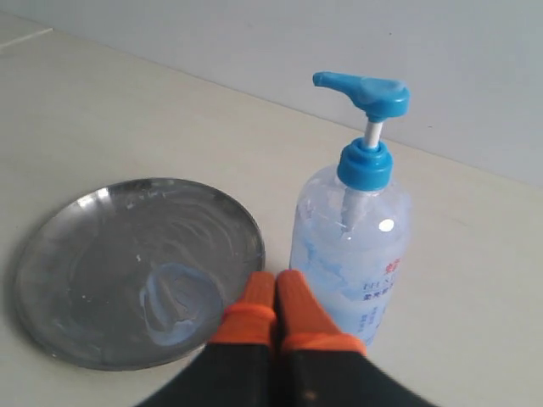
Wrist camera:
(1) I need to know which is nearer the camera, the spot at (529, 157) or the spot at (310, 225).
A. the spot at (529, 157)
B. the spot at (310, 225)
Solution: B
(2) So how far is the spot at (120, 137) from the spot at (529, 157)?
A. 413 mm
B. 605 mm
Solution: B
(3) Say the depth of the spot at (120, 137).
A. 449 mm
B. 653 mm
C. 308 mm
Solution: B
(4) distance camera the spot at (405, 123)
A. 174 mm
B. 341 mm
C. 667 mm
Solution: C
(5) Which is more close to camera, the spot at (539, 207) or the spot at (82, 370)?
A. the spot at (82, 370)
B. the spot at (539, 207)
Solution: A
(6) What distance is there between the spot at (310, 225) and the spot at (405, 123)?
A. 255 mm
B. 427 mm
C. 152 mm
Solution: B
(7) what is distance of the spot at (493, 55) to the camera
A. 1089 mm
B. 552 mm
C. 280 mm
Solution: B
